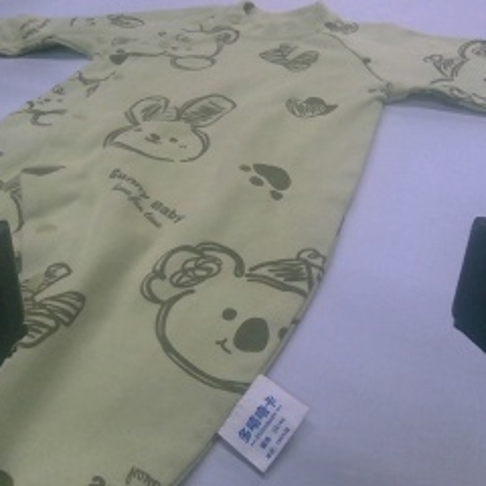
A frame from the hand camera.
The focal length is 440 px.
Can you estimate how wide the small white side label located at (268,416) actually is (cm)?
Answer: 1.9 cm
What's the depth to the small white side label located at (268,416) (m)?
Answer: 0.148 m
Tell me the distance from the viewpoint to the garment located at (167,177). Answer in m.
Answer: 0.248 m
